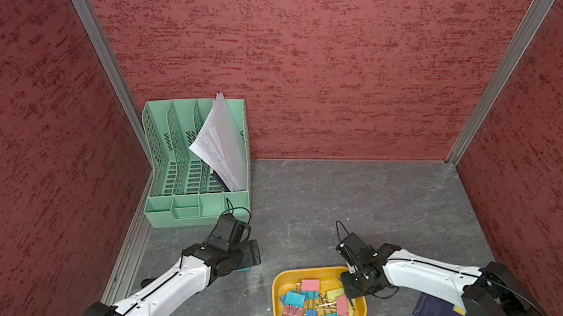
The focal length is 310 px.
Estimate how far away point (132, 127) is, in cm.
110.1
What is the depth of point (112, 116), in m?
0.979
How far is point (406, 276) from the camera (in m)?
0.592
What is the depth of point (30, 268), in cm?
67.0
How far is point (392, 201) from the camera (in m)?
1.117
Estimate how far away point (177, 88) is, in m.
1.022
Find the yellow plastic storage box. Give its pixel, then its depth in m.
(304, 298), 0.838 m
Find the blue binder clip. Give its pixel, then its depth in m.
(311, 315), 0.835 m
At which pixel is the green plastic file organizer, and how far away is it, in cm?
(199, 149), 90.1 cm
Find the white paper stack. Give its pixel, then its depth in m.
(221, 143), 0.958 m
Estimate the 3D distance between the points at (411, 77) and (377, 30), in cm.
20.4
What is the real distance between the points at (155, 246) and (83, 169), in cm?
30.9
